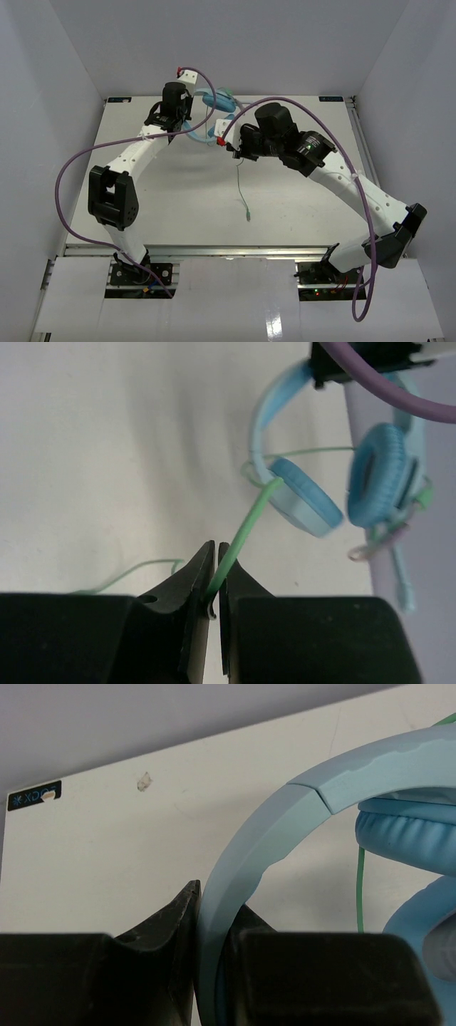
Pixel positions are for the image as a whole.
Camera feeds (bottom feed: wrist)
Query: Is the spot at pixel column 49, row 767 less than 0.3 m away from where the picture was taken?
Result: no
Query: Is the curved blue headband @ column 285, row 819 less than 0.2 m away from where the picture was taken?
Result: yes
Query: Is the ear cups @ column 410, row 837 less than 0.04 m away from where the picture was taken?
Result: no
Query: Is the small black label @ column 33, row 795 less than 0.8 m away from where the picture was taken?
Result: yes
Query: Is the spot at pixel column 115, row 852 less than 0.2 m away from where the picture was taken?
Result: no
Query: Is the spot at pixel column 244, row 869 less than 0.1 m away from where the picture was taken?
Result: yes
